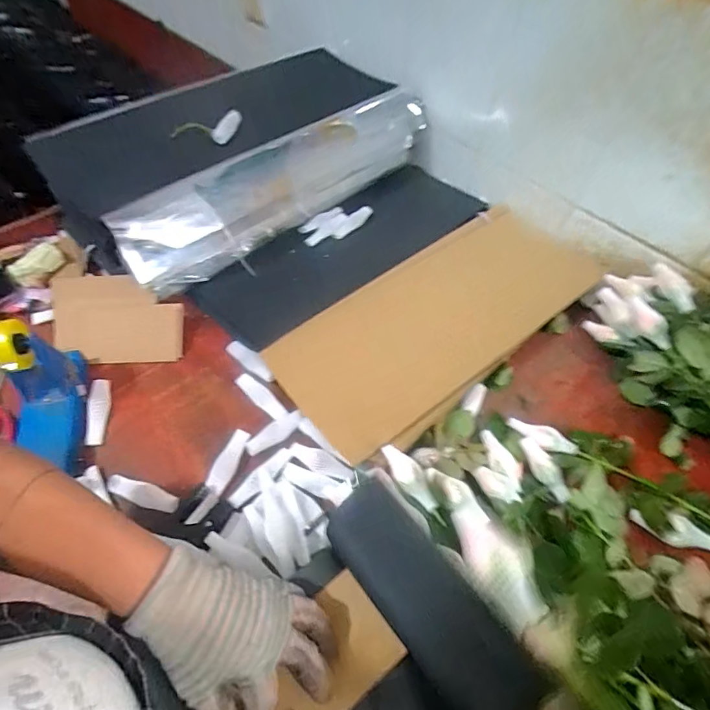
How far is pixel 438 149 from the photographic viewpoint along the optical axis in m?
0.879

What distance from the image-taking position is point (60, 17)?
1632mm

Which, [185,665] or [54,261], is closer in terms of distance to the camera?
[185,665]

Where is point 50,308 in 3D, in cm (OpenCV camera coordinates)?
(-45.5, -6.9, 66.1)

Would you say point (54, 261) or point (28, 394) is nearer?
point (28, 394)

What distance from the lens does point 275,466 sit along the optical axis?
541 millimetres

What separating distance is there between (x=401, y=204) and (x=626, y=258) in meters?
0.401

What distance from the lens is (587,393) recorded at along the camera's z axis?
63.0 cm

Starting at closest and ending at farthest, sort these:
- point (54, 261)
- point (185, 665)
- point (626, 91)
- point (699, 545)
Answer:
point (185, 665) < point (699, 545) < point (626, 91) < point (54, 261)

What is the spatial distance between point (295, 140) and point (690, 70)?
1.764 feet

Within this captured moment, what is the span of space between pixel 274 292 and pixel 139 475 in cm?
33.1

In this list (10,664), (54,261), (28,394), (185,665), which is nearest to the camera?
(10,664)

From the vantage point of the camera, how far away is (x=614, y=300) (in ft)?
2.165

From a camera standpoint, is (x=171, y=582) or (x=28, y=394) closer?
(x=171, y=582)

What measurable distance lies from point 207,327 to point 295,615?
452 mm

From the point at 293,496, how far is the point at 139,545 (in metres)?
0.213

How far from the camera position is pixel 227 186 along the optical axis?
0.645 m

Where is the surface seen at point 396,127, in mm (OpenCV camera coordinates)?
(79, -432, 841)

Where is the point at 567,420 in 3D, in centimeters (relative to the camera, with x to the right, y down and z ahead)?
(29.6, 9.1, 61.9)

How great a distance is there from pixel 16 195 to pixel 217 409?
35.67 inches

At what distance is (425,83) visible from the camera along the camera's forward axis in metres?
0.796

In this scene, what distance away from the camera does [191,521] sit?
19.07 inches

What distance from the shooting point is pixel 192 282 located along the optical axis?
677 mm
